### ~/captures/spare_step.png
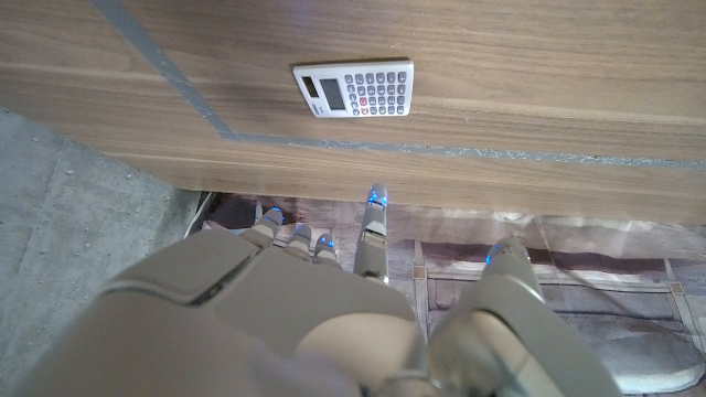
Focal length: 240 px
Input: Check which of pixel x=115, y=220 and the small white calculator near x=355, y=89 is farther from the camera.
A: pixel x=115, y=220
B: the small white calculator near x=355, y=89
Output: A
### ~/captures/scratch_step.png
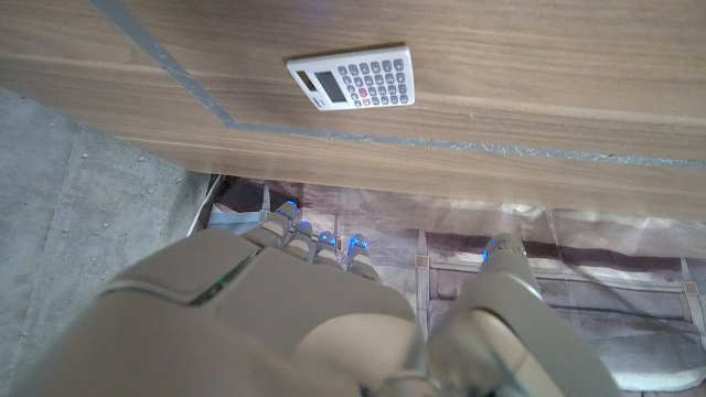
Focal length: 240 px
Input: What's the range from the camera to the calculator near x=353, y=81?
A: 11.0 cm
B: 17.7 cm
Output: B
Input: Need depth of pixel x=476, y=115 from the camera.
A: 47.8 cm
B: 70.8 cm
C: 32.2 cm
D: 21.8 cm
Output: D
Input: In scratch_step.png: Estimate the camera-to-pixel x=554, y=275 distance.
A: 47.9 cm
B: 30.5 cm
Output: A
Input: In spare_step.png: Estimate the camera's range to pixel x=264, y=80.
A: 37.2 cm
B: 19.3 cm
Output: B
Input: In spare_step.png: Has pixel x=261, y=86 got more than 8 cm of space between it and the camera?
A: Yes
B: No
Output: A
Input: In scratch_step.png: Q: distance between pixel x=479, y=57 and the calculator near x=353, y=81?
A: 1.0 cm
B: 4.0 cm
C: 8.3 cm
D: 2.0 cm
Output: C
